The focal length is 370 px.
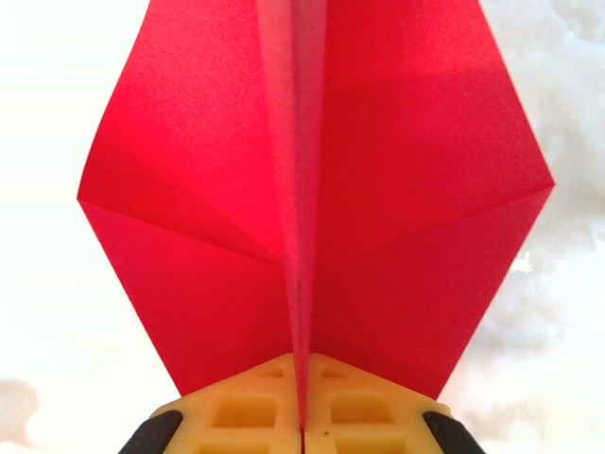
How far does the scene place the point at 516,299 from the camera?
0.12m

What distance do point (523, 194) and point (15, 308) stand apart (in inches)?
6.43

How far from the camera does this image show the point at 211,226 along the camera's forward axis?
9.5 centimetres

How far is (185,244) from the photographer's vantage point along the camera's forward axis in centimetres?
9.7

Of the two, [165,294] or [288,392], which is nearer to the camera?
[288,392]

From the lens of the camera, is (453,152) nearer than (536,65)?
Yes

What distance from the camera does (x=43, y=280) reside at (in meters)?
0.13

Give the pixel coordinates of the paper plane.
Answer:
(312, 188)

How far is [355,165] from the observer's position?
0.09 meters

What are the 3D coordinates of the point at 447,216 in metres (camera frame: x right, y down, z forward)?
(0.037, -0.004, 0.095)

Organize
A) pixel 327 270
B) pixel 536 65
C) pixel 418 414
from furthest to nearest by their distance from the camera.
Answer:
pixel 536 65 > pixel 327 270 > pixel 418 414

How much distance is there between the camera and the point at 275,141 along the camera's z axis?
9.2cm

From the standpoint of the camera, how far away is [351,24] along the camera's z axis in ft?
0.30

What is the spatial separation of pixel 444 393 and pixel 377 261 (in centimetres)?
5.8

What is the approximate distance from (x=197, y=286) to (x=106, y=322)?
5.0cm

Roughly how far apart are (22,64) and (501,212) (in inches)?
6.20

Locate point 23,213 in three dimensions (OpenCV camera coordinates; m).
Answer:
(-0.096, -0.006, 0.126)

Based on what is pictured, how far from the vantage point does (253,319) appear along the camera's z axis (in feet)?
0.31
